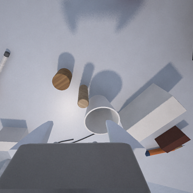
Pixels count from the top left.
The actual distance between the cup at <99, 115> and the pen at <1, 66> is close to 28 cm.
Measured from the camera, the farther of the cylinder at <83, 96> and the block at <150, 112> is the block.
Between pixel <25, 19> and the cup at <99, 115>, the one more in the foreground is pixel <25, 19>.
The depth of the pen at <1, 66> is 23 cm.
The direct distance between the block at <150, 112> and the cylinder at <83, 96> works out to 15 cm.
